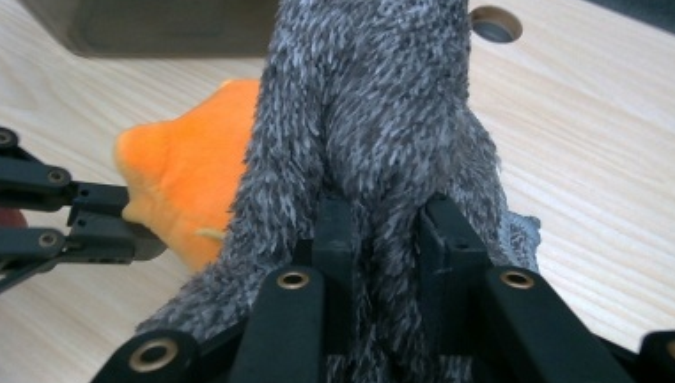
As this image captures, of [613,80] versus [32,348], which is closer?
[32,348]

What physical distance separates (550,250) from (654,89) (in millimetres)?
193

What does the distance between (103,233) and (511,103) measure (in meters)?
0.286

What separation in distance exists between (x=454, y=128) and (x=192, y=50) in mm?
273

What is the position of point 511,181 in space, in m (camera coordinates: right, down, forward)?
(0.123, -0.007, 0.267)

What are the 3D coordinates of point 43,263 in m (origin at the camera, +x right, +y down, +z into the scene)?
(-0.104, 0.026, 0.139)

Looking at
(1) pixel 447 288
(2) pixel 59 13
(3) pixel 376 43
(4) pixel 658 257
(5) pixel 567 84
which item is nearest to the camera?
(1) pixel 447 288

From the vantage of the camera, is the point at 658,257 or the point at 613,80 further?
the point at 613,80

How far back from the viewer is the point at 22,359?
0.207 meters

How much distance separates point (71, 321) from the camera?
8.50 inches

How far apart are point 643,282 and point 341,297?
25.8 centimetres

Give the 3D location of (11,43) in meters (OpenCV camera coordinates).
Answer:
(-0.253, -0.115, 0.306)

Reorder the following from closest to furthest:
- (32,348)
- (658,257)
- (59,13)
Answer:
1. (32,348)
2. (658,257)
3. (59,13)

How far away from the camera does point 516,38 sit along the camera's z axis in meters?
0.343

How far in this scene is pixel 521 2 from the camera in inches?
14.11

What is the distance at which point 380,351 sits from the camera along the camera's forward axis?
84mm

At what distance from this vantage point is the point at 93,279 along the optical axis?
0.744ft

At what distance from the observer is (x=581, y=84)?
0.313m

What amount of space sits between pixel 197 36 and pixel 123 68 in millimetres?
64

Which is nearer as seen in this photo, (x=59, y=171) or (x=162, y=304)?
(x=59, y=171)

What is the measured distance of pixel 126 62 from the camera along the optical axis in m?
0.304

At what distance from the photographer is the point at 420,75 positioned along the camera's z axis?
3.59 inches

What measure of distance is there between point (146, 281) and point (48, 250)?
0.095 metres
